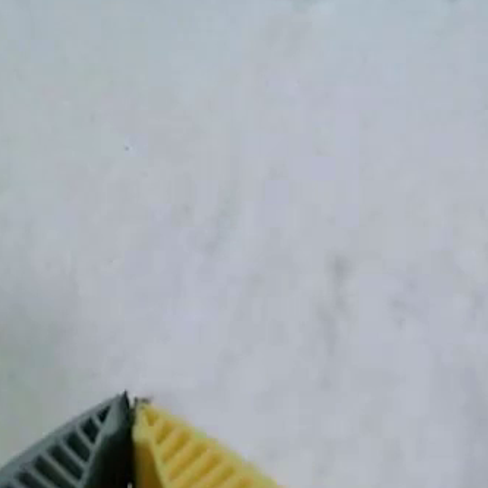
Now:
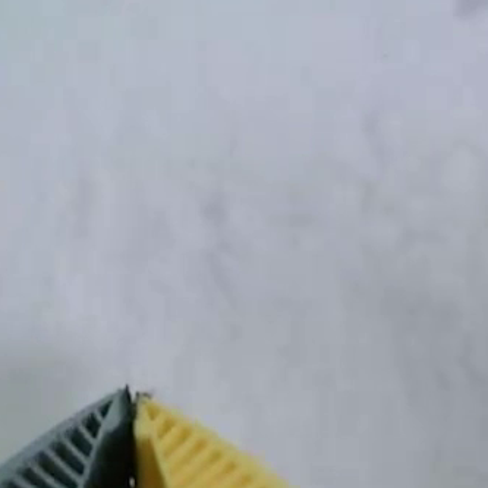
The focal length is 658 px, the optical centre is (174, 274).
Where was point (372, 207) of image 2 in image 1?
[475, 307]
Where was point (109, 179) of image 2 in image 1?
[250, 199]
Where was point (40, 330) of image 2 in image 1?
[154, 309]
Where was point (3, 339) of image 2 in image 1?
[119, 305]
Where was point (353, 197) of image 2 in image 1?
[461, 292]
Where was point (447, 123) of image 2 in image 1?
out of view
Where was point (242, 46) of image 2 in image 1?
[400, 124]
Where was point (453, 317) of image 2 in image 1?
out of view
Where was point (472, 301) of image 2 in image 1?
out of view
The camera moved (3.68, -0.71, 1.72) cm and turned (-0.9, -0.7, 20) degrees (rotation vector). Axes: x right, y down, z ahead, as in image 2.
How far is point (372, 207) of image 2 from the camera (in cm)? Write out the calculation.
In image 1: (475, 307)
Lens distortion: small
With the camera's turn undone = (475, 307) rotated by (0.9, 0.7, -20) degrees = (476, 190)
Parallax in x = 476 - 372 = 104 px
Pixels from centre = 476 - 174 = 302 px
Depth = (focal length * move right - pixels from centre * move ahead) / parallax = (658 * 3.68 - 302 * 1.72) / 104 = (2421.44 - 519.44) / 104 = 1902 / 104 = 18.3 cm
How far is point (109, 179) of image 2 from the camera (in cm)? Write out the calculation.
In image 1: (250, 199)
Lens distortion: small
With the camera's turn undone = (250, 199) rotated by (0.9, 0.7, -20) degrees = (226, 166)
Parallax in x = 226 - 109 = 117 px
Pixels from centre = 226 - 174 = 52 px
Depth = (focal length * move right - pixels from centre * move ahead) / parallax = (658 * 3.68 - 52 * 1.72) / 117 = (2421.44 - 89.44) / 117 = 2332 / 117 = 19.9 cm
